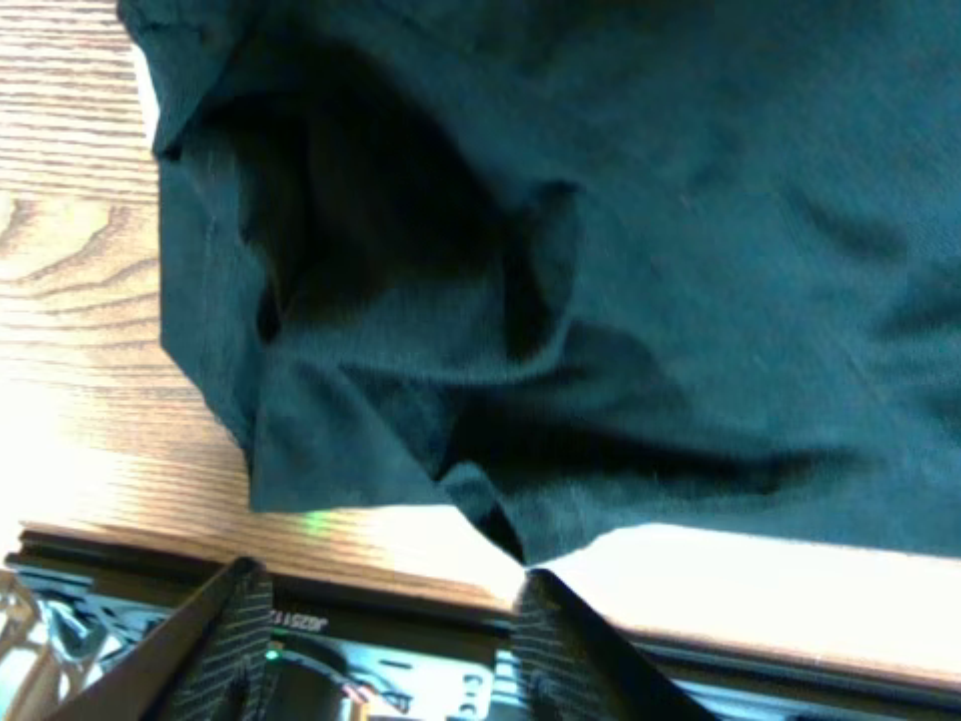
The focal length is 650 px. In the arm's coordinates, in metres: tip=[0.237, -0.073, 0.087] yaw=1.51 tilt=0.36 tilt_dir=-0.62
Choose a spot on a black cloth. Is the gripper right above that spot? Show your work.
Black cloth: at (601, 247)
Where the gripper would land: (455, 305)
Gap right in the picture ≈ 0.031 m
Gap up in the picture ≈ 0.003 m
Picture right, in the arm's axes = (cos(yaw), sin(yaw)) = (cos(1.51), sin(1.51)) = (0.061, 0.998)
Picture up, in the arm's axes = (-sin(yaw), cos(yaw)) = (-0.998, 0.061)
Move = gap right × picture right + gap up × picture up = 0.031 × (0.061, 0.998) + 0.003 × (-0.998, 0.061) = (-0.001, 0.031) m
New position = tip + move = (0.237, -0.073) + (-0.001, 0.031) = (0.236, -0.042) m
Distance to move = √((-0.001)² + 0.031²) = 0.031 m
Lined up (within 0.02 m)? 0.031 ≥ 0.02, so no
